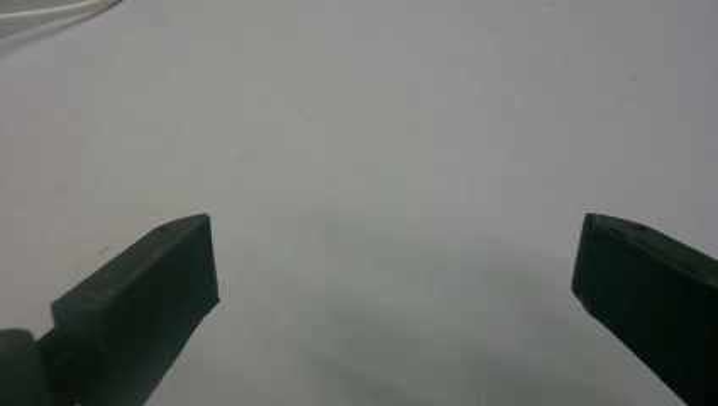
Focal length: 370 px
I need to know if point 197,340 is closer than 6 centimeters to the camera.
No
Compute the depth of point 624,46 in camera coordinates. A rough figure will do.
It's 22 centimeters away.
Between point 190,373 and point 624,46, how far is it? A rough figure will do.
About 28 centimeters, straight-line.
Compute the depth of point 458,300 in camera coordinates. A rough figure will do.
I'd say 13 centimeters.
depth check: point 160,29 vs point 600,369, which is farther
I'd go with point 160,29.
